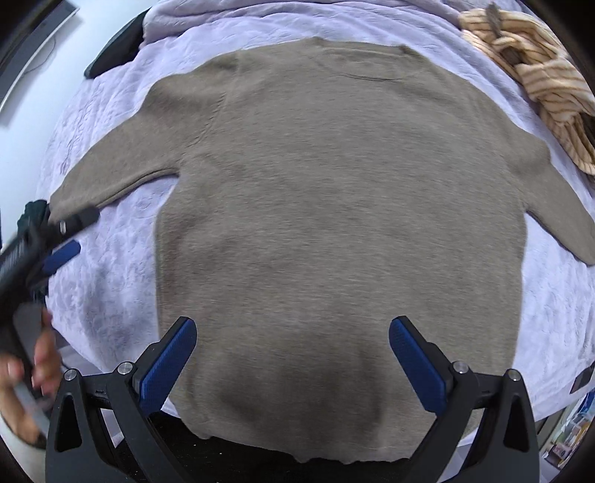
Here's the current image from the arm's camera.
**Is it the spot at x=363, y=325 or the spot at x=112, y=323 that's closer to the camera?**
the spot at x=363, y=325

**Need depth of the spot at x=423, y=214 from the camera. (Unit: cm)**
18.9 cm

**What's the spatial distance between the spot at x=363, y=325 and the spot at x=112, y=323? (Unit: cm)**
30.3 cm

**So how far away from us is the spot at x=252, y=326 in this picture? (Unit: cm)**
19.7 cm

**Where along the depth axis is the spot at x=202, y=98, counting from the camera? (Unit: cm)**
22.8 cm

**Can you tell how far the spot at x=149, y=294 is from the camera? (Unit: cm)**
21.6 cm

